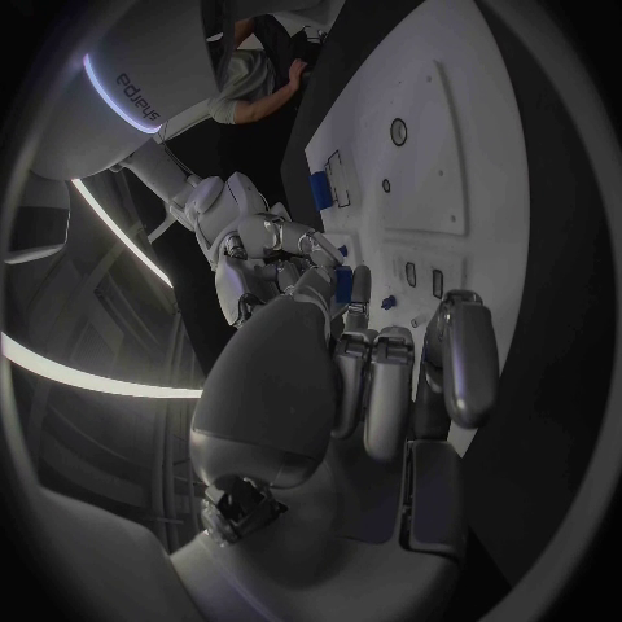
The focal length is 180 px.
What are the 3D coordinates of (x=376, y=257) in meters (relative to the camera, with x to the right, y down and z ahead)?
(0.093, -0.065, 0.246)

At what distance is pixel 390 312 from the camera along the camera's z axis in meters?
0.26

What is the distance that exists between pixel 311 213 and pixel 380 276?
291mm

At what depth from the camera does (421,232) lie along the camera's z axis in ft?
0.49

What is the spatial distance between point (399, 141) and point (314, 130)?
9.05 inches

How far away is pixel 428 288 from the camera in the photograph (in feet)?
0.52

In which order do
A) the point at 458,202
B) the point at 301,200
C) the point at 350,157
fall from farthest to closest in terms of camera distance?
the point at 301,200
the point at 350,157
the point at 458,202

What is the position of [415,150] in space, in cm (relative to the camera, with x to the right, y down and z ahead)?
(8.8, -11.2, 11.3)

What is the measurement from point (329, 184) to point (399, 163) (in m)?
0.18

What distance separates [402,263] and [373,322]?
0.15 m

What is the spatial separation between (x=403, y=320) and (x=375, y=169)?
16.5 cm

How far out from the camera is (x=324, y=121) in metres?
0.23

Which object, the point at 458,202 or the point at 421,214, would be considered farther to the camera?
the point at 421,214

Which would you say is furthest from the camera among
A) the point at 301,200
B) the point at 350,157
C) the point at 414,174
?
the point at 301,200

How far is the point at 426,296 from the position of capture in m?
0.17

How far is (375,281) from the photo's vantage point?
0.894 feet

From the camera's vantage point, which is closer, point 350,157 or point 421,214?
point 421,214

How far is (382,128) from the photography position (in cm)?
13.3

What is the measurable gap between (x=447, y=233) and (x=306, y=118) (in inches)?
13.31

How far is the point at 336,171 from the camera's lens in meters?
0.23

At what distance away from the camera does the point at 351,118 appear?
0.17 metres

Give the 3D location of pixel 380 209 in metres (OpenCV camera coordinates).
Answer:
(0.080, -0.099, 0.189)
